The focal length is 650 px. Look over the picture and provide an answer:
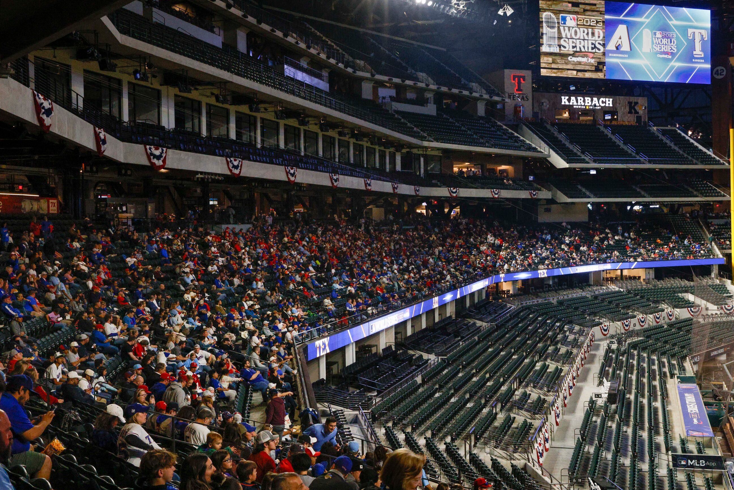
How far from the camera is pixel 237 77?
73.8 ft

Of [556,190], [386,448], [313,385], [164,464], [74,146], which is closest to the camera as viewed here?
[164,464]

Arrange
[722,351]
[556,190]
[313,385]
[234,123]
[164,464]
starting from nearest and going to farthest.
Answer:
[164,464] < [313,385] < [234,123] < [722,351] < [556,190]

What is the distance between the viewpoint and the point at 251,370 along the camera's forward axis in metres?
12.2

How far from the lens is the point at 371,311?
2116 centimetres

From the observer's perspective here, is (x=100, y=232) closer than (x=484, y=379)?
Yes

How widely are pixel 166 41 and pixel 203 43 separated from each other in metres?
3.08

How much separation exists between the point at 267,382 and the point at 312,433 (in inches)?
164

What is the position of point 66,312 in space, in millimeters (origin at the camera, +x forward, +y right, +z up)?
(10887, -5072, -1142)

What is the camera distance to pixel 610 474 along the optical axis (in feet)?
51.9

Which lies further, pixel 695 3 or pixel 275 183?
pixel 695 3

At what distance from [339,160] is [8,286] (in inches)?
1032

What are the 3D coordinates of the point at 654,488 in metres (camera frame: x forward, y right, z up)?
(15.19, 6.73, -5.70)

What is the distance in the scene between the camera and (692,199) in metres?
47.4

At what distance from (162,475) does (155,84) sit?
20007mm

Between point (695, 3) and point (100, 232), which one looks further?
point (695, 3)

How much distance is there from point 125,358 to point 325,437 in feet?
13.3

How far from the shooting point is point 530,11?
47036mm

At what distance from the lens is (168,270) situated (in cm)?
1634

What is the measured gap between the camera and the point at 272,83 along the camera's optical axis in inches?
995

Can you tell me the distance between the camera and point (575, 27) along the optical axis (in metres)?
45.8

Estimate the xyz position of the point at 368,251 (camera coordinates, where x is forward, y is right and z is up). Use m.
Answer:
(28.91, 0.06, -0.31)

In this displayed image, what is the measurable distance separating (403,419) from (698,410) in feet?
35.8
